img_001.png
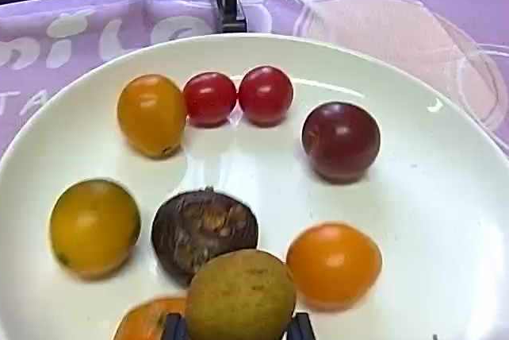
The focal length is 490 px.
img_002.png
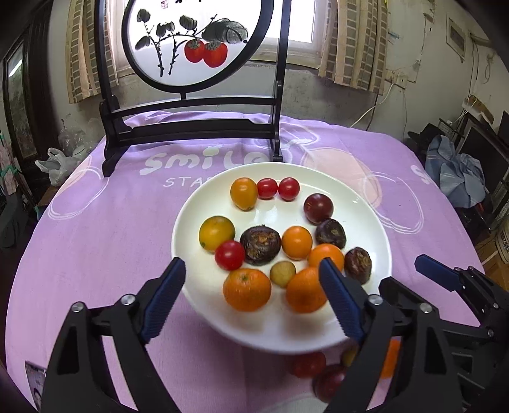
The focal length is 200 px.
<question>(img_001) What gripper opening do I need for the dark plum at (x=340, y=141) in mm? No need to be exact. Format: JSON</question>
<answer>{"answer_mm": 40}</answer>
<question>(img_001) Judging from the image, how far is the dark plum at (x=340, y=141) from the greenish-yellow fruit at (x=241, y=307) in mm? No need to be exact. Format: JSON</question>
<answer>{"answer_mm": 141}</answer>
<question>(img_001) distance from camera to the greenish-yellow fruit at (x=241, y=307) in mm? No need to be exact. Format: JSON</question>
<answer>{"answer_mm": 111}</answer>
